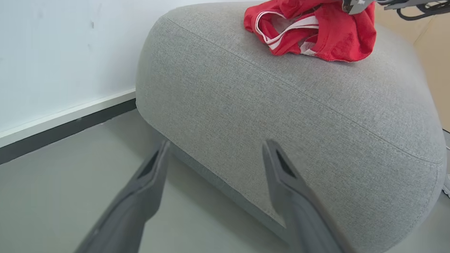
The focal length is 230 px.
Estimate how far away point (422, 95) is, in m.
0.370
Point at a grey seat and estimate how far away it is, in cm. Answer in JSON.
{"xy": [291, 115], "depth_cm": 32.6}
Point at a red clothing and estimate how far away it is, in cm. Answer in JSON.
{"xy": [320, 28], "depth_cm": 32.1}
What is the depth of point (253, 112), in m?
0.347
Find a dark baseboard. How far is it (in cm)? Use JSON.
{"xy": [28, 143], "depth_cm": 46.6}
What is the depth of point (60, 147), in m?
0.507
